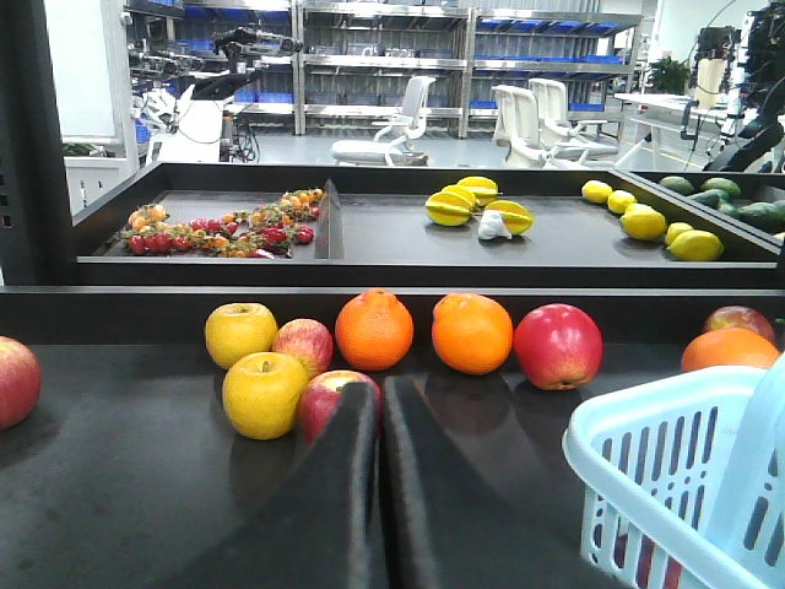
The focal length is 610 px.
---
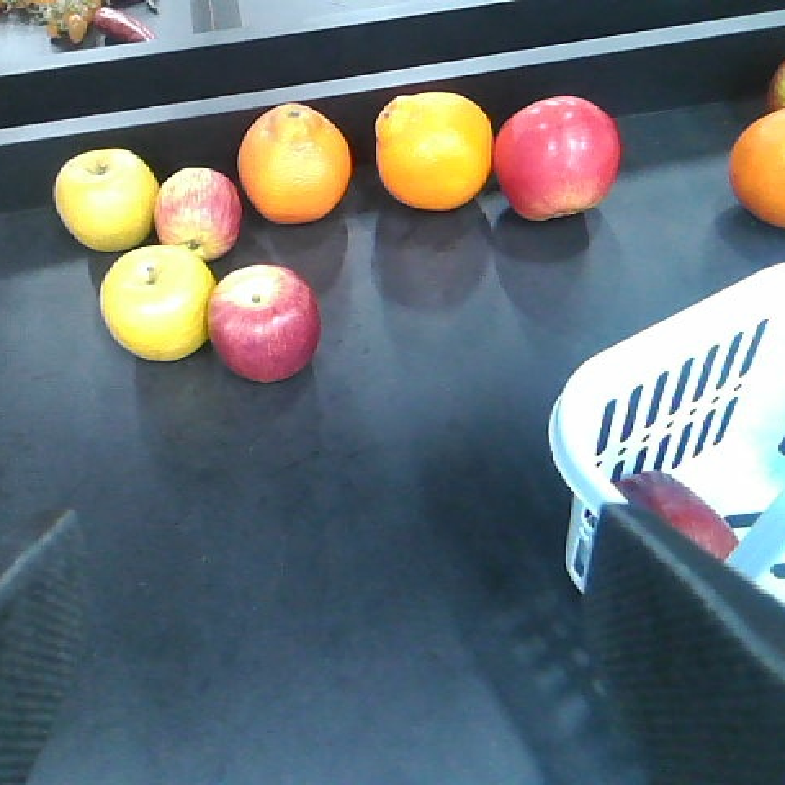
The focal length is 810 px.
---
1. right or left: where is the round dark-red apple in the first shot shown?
right
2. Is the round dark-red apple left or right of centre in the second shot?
right
